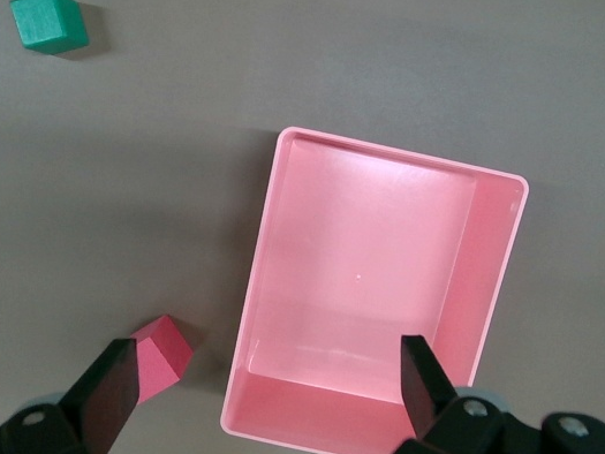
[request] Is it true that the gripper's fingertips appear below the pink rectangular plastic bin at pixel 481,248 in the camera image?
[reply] Yes
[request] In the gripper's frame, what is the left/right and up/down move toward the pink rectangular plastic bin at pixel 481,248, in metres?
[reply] Right 0.208 m, then down 0.047 m
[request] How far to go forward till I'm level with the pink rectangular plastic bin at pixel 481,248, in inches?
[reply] 12.0 in
